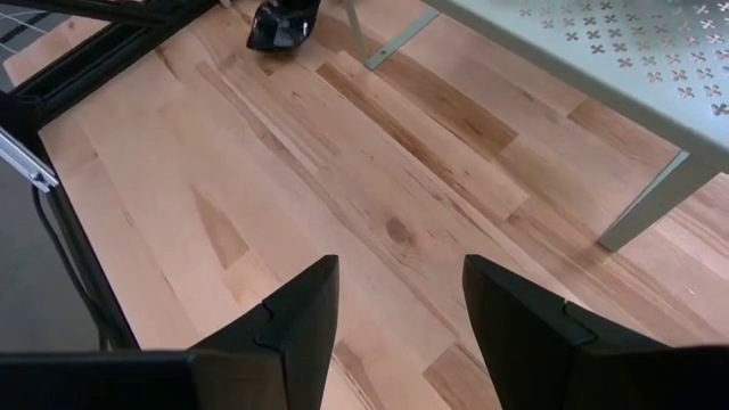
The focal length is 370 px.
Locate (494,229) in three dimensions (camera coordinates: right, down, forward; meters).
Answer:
(0.109, 0.022, 0.325)

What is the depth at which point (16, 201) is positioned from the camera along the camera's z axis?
44.5 cm

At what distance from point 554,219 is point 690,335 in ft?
0.406

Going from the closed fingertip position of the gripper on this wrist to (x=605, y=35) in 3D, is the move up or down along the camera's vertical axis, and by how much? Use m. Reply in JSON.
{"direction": "up", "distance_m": 0.113}

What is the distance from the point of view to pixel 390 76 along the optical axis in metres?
0.417

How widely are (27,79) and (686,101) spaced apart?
707mm

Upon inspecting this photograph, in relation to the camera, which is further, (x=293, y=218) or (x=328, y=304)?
(x=293, y=218)

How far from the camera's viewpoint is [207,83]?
1.526ft

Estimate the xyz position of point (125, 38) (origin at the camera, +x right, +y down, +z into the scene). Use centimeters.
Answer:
(-34.3, -23.3, 51.0)

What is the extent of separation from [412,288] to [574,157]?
19.2 centimetres

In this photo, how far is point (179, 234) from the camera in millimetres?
384

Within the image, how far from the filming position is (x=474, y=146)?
36.2cm

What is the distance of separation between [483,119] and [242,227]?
268 mm

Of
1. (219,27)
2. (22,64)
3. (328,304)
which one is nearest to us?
(328,304)

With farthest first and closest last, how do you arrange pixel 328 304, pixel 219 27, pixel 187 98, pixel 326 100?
1. pixel 219 27
2. pixel 187 98
3. pixel 326 100
4. pixel 328 304

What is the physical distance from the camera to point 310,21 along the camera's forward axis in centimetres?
44.9

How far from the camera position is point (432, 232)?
1.098 ft

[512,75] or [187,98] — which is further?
[187,98]

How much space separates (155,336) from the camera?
0.343 meters

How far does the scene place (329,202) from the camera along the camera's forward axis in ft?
1.202

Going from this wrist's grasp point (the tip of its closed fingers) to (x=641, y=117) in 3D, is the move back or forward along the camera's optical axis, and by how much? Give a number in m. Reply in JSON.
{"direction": "forward", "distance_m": 0.079}

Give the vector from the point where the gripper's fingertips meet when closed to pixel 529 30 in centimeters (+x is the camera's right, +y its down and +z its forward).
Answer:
(8.2, -12.1, 10.6)

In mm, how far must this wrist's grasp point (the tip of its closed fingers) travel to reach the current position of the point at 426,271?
219

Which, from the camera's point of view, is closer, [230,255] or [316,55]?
[230,255]

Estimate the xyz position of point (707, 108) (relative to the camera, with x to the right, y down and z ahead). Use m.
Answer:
(0.163, -0.046, 0.176)

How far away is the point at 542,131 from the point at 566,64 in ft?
0.537

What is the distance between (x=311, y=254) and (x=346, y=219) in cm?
4.7
